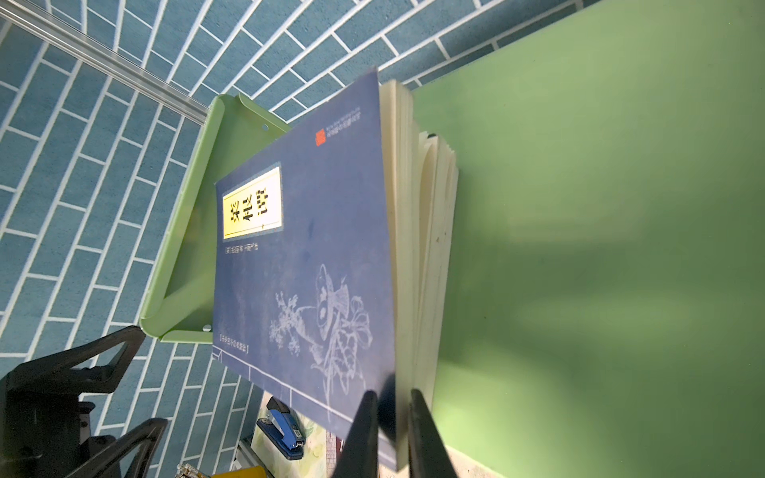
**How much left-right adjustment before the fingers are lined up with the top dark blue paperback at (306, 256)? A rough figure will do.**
4 centimeters left

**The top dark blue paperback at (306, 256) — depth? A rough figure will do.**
13 centimeters

